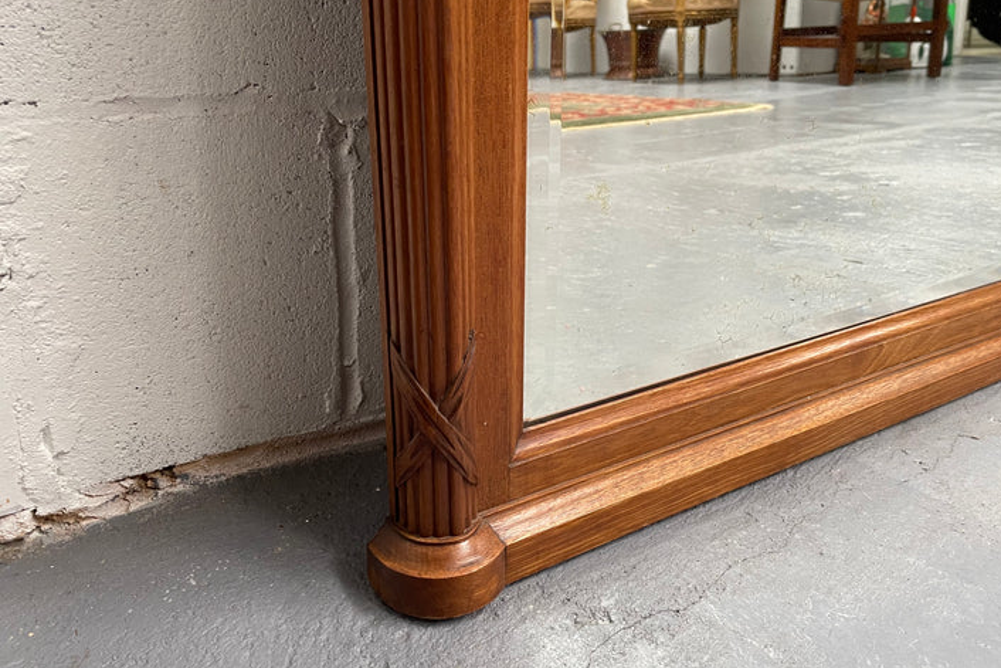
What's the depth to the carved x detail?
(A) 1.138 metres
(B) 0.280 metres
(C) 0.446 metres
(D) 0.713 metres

D

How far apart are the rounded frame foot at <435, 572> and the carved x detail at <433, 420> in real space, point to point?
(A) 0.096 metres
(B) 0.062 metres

A

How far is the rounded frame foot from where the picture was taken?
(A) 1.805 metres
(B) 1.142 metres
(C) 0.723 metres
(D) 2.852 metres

C

